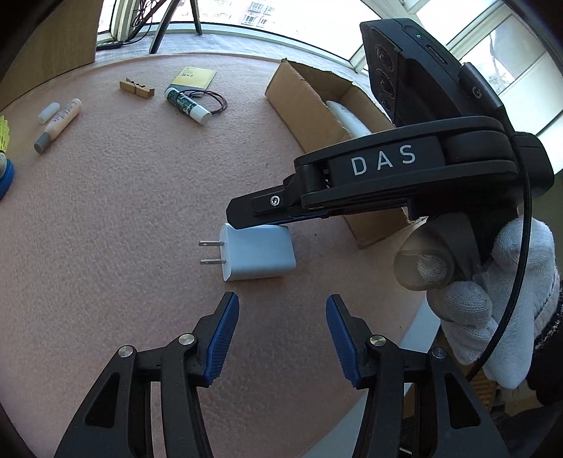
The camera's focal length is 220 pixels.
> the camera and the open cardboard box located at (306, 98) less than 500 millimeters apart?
yes
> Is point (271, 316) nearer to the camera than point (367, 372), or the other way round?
point (367, 372)
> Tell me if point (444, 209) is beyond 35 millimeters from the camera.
yes
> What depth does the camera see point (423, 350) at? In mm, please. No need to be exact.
205
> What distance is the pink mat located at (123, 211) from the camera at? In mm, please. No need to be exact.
127
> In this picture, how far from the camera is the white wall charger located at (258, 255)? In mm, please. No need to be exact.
139
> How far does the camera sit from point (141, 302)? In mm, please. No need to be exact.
112
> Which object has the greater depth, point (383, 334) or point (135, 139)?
point (383, 334)
